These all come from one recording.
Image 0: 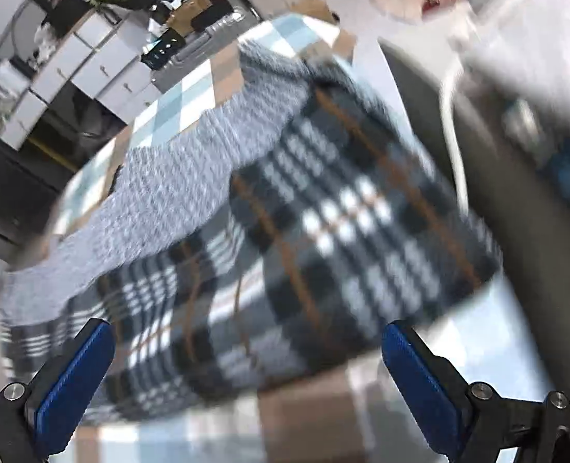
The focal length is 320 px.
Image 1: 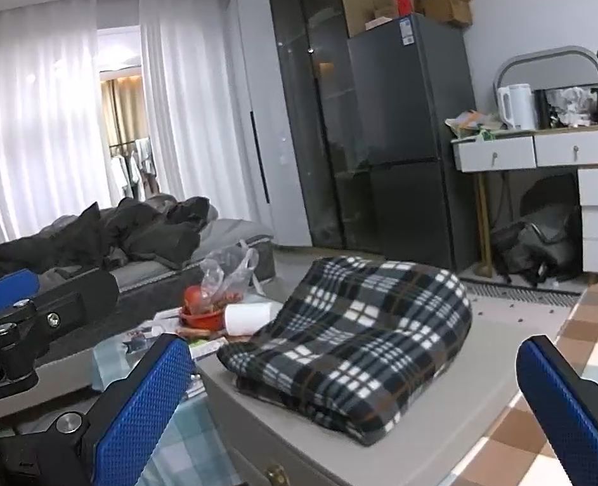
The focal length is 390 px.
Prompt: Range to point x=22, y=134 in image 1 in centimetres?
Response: 267.4 centimetres

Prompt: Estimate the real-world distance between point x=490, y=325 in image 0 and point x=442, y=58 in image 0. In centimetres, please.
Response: 15.1 centimetres

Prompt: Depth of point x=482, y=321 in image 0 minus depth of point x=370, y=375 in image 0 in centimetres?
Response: -2.5 centimetres

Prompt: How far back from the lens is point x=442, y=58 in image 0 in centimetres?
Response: 15.8 centimetres

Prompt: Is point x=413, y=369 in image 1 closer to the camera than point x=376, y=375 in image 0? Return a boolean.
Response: false

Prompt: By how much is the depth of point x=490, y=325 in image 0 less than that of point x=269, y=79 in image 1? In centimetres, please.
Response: 298.4 centimetres

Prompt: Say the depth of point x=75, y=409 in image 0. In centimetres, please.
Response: 6.5 centimetres

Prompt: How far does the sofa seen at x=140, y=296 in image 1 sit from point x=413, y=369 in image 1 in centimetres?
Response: 127.1 centimetres

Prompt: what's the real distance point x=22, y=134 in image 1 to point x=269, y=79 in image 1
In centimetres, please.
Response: 224.1 centimetres

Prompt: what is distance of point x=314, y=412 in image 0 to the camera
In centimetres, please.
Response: 16.5 centimetres

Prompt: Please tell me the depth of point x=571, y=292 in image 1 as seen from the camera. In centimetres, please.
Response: 136.8 centimetres

